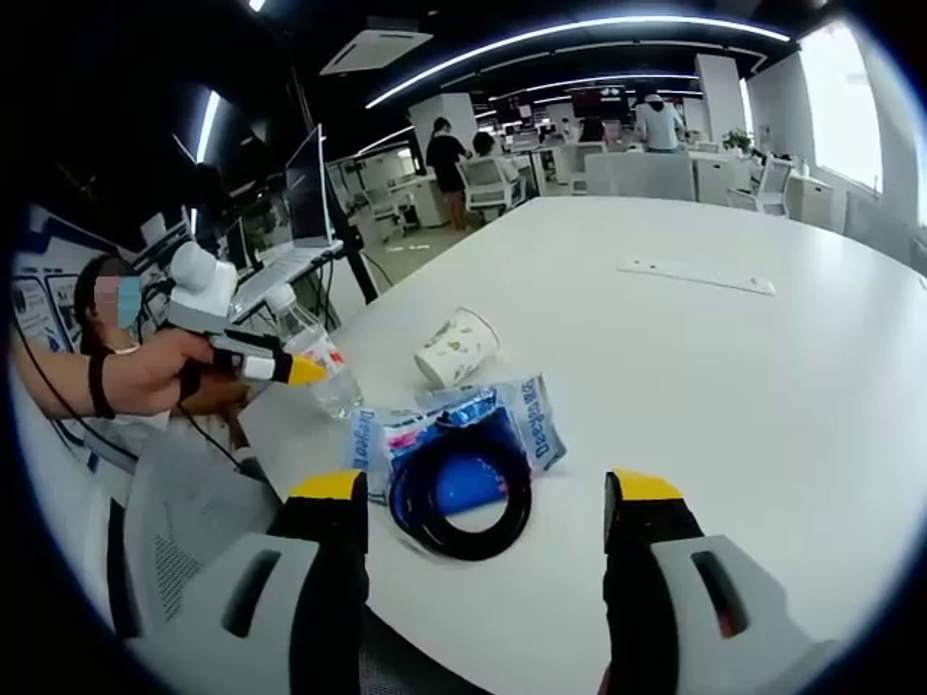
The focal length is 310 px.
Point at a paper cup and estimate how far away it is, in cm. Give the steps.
Location: (465, 340)
Edges: (437, 331), (475, 369)
Size in the image = sqrt((475 - 437)^2 + (369 - 331)^2) = 54 px
Real size ≈ 5.9 cm
Depth = focal length * real size / size in the image = 310 * 5.9 / 54 = 33.9 cm
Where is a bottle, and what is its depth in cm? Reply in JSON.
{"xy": [300, 332], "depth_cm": 28.4}
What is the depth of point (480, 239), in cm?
78.0
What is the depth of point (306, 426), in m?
0.348
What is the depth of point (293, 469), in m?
0.290
